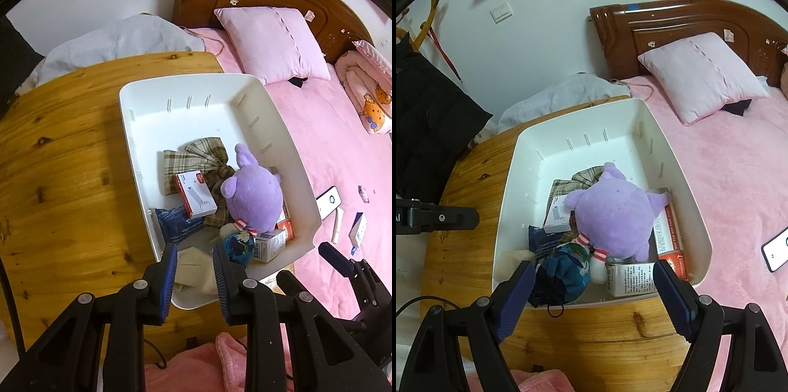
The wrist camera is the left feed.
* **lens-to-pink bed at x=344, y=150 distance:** 57.8 cm
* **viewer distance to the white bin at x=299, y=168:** 26.0 cm
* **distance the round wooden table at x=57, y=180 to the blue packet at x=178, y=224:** 22.3 cm
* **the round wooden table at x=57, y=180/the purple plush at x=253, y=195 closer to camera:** the purple plush
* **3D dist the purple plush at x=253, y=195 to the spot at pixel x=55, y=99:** 44.0 cm
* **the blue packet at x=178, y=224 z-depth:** 24.4 cm
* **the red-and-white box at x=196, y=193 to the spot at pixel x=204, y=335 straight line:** 23.8 cm
